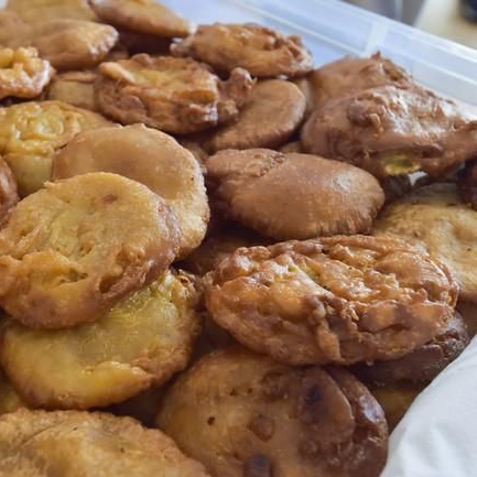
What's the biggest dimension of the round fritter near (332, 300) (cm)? 7.3
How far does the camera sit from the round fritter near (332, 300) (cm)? 32.8
